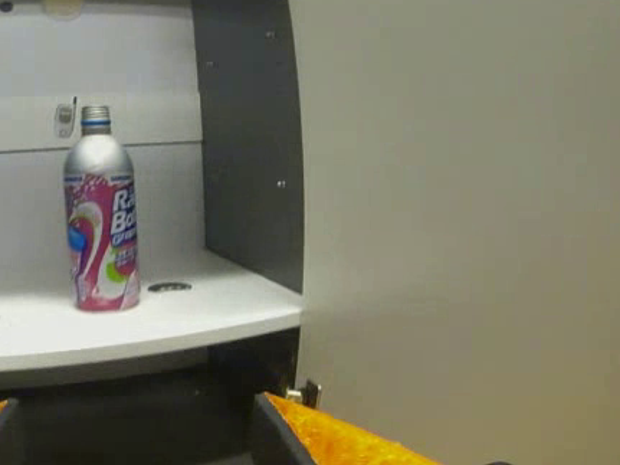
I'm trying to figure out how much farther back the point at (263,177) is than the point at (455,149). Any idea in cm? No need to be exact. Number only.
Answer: 20
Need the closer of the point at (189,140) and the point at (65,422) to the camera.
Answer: point at (65,422)
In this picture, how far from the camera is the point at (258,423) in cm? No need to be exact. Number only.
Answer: 14
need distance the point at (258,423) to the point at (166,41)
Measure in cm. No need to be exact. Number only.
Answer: 54
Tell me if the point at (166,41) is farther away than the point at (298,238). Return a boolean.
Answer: true
